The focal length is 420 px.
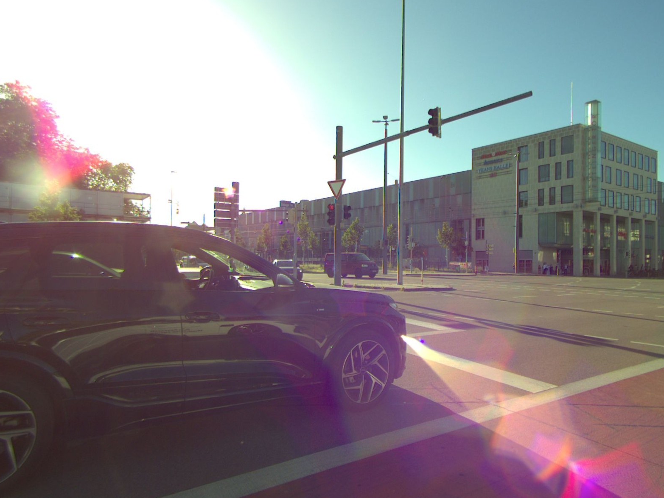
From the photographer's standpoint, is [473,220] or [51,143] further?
[473,220]

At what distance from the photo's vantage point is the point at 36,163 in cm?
4846

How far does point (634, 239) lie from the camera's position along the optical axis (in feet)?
240

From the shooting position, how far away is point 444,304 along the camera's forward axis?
11.9 metres

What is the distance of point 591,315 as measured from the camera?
10397 mm

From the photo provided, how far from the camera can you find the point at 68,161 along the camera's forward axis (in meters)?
59.1

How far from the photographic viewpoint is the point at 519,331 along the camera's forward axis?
8.13m

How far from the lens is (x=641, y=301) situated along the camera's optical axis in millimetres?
14365

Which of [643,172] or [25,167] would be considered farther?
[643,172]

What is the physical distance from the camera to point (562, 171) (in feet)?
207

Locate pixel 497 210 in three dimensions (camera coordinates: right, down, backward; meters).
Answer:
(27.58, -6.22, -70.86)

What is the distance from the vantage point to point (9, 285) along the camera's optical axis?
254cm

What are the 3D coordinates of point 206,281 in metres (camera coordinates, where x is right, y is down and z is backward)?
(-1.44, 0.35, -4.71)

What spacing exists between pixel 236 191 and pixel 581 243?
6060cm

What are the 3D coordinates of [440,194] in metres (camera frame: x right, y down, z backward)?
(20.50, -10.08, -80.44)

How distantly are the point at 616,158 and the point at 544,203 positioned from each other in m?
15.6

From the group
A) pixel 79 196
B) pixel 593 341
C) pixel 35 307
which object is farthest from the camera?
pixel 79 196

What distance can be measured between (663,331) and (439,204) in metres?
74.0

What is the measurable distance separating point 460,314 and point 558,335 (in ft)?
8.12

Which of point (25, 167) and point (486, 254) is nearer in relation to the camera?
point (25, 167)

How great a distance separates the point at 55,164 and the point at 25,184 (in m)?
8.13

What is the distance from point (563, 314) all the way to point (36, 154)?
210ft

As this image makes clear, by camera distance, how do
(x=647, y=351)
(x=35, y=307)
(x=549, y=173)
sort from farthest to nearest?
(x=549, y=173)
(x=647, y=351)
(x=35, y=307)
